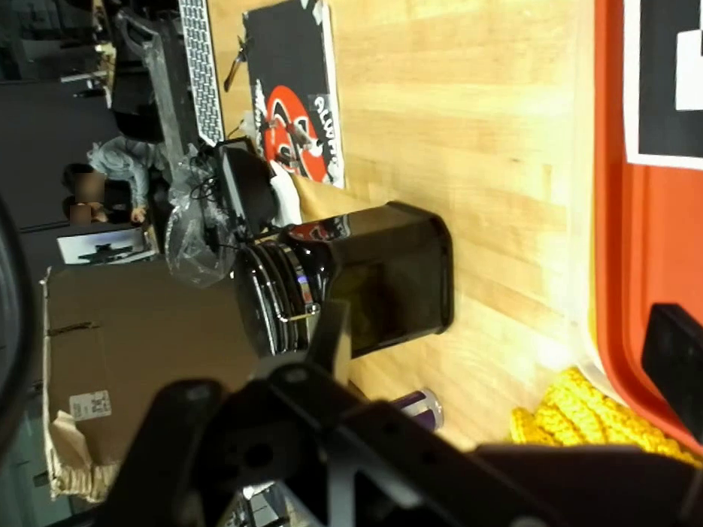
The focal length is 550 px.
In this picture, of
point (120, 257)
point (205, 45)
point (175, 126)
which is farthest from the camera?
point (120, 257)

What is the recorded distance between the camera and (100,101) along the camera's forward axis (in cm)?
461.9

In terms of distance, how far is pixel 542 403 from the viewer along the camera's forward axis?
410mm

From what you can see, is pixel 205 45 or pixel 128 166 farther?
pixel 128 166

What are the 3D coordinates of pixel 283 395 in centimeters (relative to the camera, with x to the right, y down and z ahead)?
(-1.3, 2.6, 11.0)

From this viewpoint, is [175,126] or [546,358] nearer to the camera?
[546,358]

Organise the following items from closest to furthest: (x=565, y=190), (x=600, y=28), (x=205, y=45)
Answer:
(x=600, y=28) < (x=565, y=190) < (x=205, y=45)

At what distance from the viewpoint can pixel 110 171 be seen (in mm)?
4020

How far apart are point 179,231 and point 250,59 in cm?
41.6

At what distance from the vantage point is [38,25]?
4605mm

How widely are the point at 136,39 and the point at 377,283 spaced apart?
2.14 m

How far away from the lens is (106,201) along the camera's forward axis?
416.0 centimetres

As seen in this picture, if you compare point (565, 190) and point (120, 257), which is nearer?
point (565, 190)

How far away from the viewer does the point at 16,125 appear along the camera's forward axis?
445.0cm

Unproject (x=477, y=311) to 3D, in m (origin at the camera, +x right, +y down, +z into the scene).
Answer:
(0.113, 0.043, 0.486)

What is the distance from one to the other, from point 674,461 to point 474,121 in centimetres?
37.5

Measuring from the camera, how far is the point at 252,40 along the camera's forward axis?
82.4 cm

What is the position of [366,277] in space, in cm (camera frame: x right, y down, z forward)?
(1.3, 1.1, 46.7)

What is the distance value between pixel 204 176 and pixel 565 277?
0.89m

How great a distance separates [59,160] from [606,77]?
196.22 inches

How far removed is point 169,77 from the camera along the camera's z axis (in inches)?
79.31

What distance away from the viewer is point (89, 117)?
15.091 ft

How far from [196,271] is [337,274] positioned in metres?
0.75
